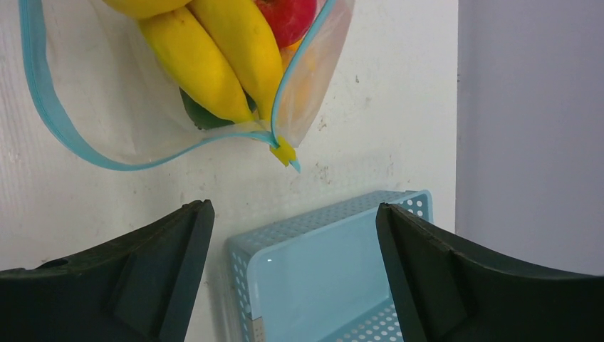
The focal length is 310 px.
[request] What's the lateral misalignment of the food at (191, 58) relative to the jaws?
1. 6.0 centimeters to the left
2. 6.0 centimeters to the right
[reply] 1.
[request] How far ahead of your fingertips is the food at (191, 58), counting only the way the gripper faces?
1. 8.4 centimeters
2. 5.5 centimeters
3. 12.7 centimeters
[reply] 1.
